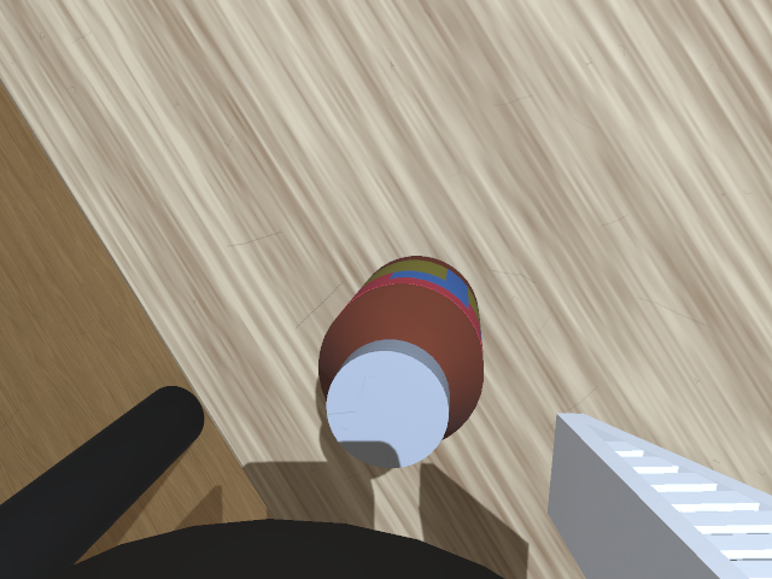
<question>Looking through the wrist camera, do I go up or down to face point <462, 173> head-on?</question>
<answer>I'd say up.</answer>
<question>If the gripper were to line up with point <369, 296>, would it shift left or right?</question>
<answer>It's right for point <369, 296>.</answer>
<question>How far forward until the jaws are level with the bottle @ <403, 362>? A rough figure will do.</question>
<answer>Approx. 7 cm.</answer>
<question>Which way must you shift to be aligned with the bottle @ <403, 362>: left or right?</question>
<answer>Right, as far as I can tell.</answer>
